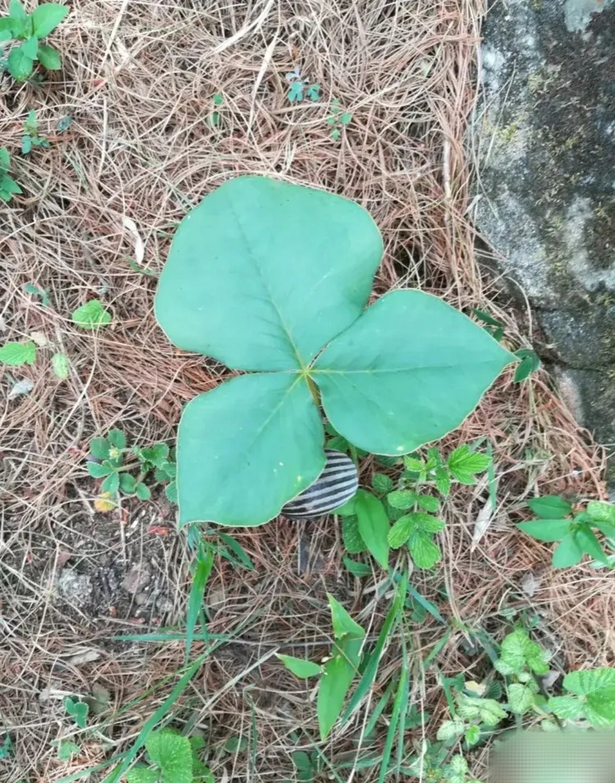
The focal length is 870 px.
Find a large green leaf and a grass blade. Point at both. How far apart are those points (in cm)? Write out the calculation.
Large green leaf: at (266, 273), depth ~ 58.3 cm
Grass blade: at (197, 593), depth ~ 63.4 cm
Difference in the image plane ~ 23.4 cm
Depth difference = 63.4 - 58.3 = 5.1 cm
Total distance = sqrt(difference in the image plane**2 + depth difference**2) = sqrt(23.4**2 + 5.1**2) = 23.9 cm
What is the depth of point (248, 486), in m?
0.563
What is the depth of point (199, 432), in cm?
56.6
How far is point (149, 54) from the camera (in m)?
0.696
